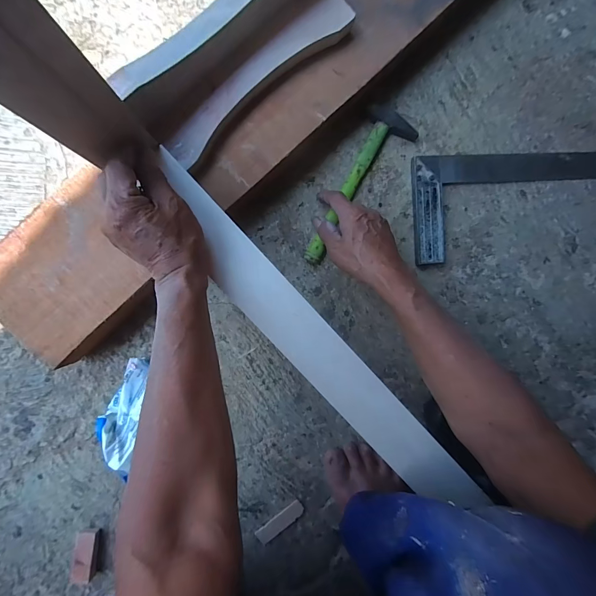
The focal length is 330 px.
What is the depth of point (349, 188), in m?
0.455
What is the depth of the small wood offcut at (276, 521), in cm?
48.9
